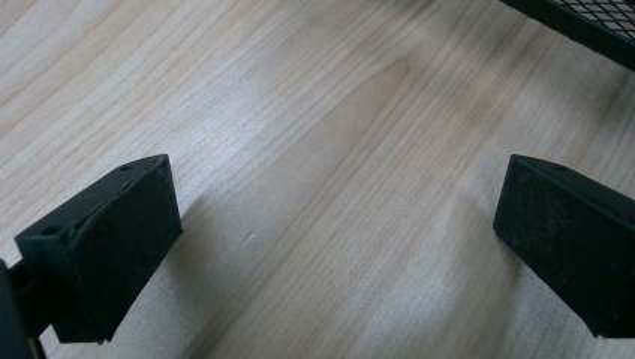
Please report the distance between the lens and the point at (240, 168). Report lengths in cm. 12.0
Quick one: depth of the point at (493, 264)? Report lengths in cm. 10.5
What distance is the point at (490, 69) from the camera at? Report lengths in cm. 14.0
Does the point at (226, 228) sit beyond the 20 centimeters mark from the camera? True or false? false
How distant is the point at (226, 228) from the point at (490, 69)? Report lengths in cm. 12.7
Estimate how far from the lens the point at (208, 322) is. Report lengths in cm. 10.3
